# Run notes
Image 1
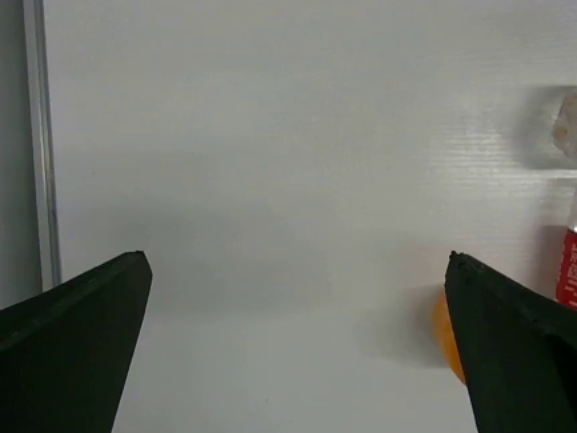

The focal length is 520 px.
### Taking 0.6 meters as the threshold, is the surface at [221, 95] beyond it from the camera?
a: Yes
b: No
b

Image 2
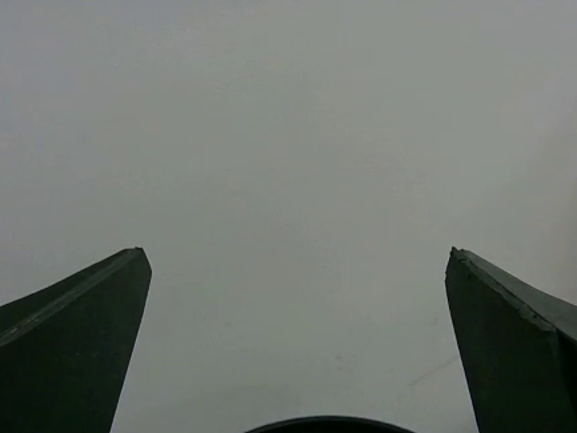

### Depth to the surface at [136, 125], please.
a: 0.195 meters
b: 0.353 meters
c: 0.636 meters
b

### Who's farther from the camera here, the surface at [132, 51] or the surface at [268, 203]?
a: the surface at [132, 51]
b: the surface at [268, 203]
b

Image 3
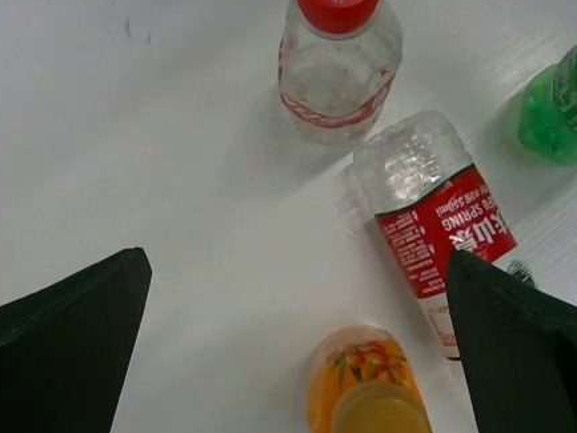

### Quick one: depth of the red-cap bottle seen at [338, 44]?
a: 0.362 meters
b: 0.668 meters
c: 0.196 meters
c

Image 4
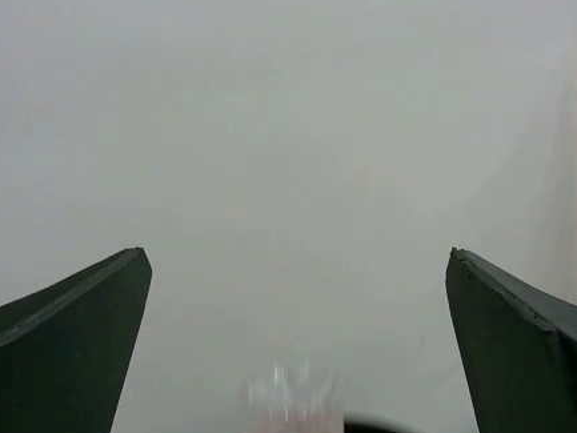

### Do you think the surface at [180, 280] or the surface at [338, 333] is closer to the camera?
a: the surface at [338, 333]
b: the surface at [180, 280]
b

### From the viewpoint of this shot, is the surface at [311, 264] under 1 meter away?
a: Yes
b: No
a

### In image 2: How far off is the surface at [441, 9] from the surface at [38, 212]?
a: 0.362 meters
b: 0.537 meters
a

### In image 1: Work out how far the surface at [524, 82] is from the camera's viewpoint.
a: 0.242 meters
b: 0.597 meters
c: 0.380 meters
c

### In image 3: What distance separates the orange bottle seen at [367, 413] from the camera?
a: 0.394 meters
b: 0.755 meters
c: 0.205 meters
c

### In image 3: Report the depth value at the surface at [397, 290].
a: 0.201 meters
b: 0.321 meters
b

